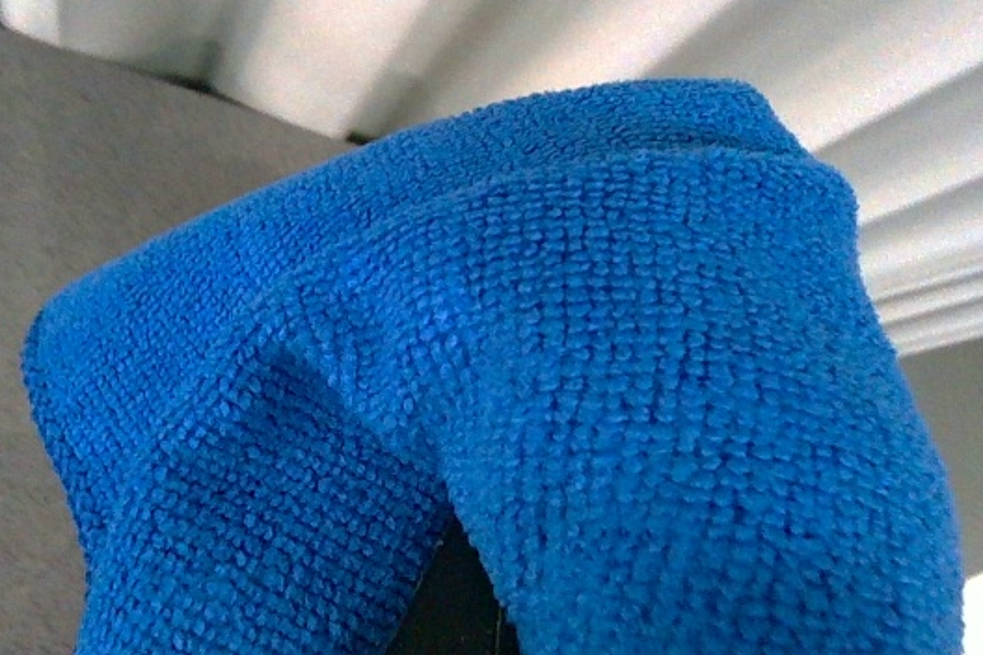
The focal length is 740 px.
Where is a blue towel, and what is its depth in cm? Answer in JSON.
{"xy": [600, 414], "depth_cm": 6.9}
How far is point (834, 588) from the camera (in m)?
0.061
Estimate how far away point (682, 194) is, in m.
0.083
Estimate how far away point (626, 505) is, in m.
0.065
